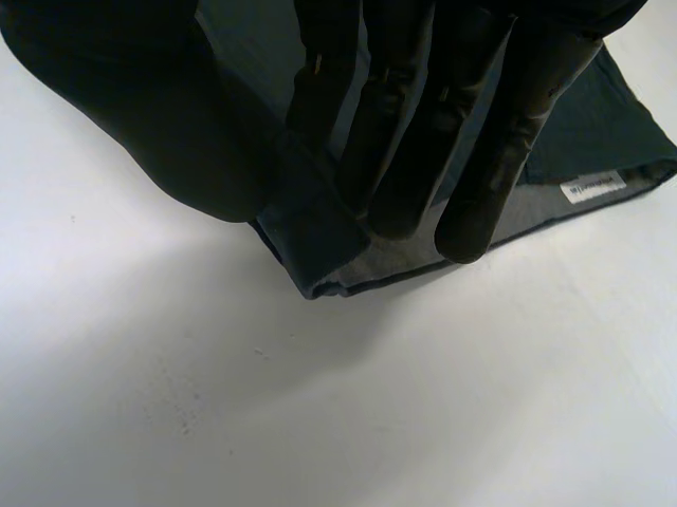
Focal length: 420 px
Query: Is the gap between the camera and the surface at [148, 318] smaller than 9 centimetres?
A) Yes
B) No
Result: B)
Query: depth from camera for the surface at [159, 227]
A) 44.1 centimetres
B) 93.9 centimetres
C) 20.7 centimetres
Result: C)
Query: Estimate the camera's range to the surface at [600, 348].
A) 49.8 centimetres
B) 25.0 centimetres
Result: B)
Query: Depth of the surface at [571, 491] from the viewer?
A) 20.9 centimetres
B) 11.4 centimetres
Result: A)
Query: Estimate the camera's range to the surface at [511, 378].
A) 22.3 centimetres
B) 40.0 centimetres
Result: A)
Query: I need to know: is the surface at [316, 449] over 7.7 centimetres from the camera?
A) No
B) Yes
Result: B)
